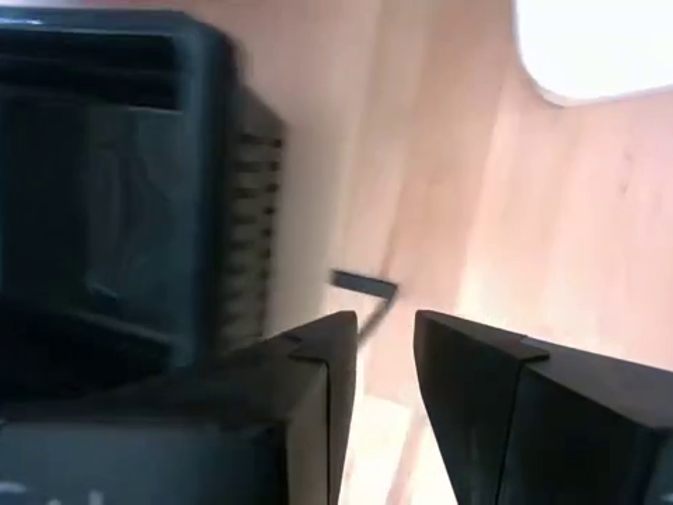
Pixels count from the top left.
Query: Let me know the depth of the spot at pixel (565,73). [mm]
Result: The camera is 270 millimetres from the spot at pixel (565,73).
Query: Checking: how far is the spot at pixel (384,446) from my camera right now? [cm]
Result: 31.5 centimetres or so.
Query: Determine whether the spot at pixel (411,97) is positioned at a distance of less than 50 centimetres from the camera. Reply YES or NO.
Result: YES
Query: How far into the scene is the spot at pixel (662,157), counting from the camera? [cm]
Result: I'd estimate 25.4 centimetres.
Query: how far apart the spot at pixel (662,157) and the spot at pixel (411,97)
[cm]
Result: I'd say 15.3 centimetres.
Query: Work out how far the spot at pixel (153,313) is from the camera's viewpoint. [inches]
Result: Depth: 12.9 inches.
